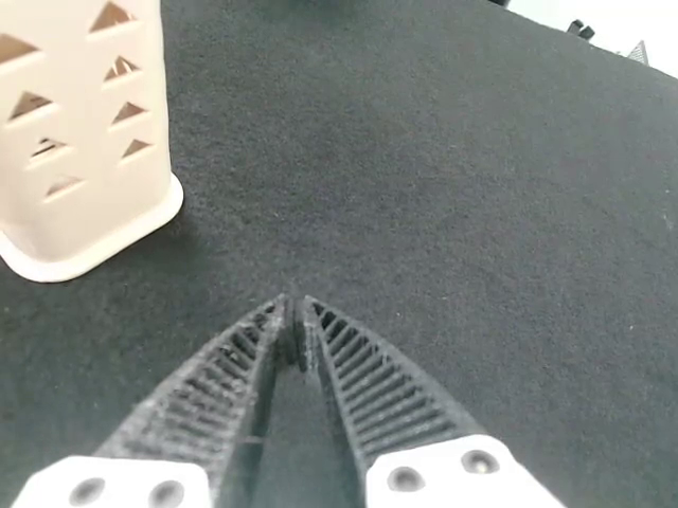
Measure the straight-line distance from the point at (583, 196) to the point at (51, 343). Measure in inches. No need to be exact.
I get 11 in.
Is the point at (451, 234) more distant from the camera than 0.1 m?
Yes.
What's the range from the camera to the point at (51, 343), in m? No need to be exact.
Roughly 0.17 m from the viewpoint.
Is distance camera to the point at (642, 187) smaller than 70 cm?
Yes.
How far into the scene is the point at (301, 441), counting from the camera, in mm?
Around 171 mm.
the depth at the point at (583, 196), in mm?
Roughly 277 mm from the viewpoint.
